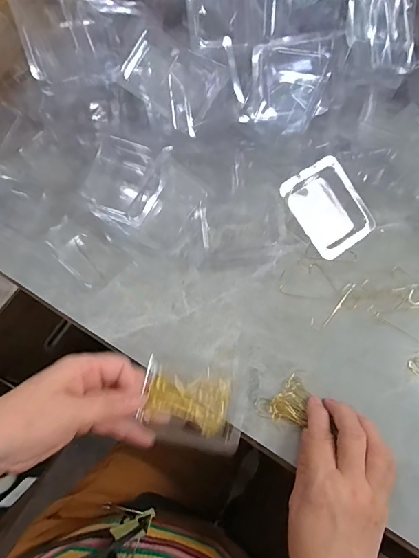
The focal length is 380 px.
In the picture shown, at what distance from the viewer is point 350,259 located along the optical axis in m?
0.40

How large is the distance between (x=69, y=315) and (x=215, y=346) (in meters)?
0.15

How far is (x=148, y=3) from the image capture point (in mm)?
419

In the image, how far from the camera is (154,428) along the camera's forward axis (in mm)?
322

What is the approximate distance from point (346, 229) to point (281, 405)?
0.20 metres

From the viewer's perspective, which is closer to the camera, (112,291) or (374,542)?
(374,542)

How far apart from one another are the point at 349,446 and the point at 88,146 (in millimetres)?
417

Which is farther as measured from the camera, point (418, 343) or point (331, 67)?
point (331, 67)

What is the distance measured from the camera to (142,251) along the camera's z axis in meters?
0.42

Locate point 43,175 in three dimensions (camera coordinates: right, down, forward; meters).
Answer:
(-0.191, -0.119, 0.464)

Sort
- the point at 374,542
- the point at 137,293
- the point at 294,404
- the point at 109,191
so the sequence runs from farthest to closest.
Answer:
the point at 109,191, the point at 137,293, the point at 294,404, the point at 374,542

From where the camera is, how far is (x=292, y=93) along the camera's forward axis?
43.9 centimetres

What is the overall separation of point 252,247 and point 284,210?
0.190 ft

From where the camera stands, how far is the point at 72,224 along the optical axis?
1.441 feet

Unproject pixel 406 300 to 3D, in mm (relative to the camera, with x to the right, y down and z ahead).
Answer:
(203, 22, 380)

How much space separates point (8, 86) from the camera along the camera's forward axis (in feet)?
1.49

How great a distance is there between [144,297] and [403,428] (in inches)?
10.91

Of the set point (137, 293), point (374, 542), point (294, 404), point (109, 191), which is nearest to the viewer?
point (374, 542)

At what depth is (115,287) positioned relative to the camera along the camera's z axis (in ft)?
1.34

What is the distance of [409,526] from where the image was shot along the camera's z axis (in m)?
0.29

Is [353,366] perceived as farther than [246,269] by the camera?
No

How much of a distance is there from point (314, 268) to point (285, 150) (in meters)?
0.16

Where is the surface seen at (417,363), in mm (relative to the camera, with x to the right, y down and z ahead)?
(200, 82, 352)
